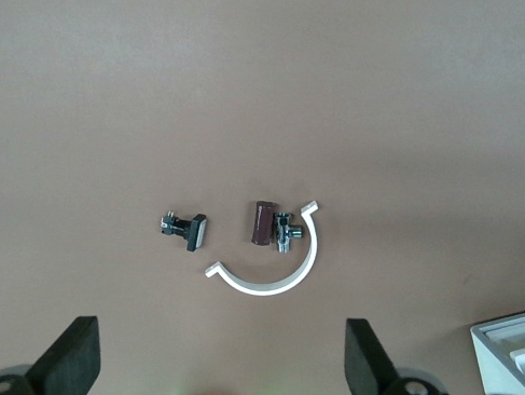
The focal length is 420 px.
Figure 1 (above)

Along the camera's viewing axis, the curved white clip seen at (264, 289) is 653 mm out.
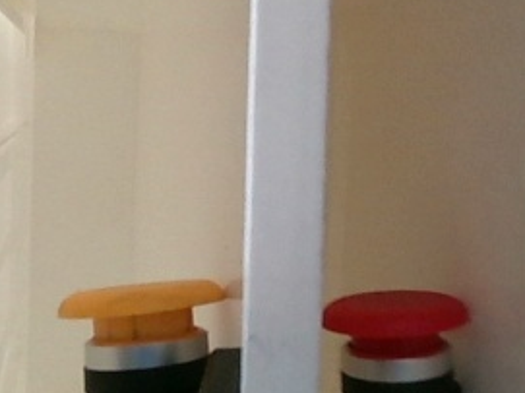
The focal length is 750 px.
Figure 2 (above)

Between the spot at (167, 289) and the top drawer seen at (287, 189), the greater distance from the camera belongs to the spot at (167, 289).
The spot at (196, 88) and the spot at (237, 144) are 48 mm apart.
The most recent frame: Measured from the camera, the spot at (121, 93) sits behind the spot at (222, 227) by 103 mm.
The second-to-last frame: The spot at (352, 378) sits 139 mm from the camera.
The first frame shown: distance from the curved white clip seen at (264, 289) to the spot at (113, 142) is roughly 319 mm
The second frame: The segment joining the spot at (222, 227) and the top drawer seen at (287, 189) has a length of 170 mm.
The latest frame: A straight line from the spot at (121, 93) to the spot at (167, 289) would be 232 mm long.
